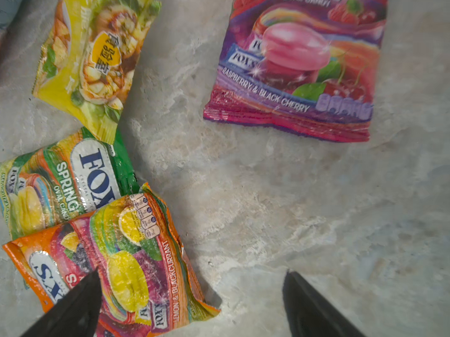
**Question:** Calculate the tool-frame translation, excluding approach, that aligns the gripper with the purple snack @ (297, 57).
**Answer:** right: 82 mm / up: 81 mm

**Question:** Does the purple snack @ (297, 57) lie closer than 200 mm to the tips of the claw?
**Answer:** yep

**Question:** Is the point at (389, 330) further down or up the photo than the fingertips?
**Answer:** down

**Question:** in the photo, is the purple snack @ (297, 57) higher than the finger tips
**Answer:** yep

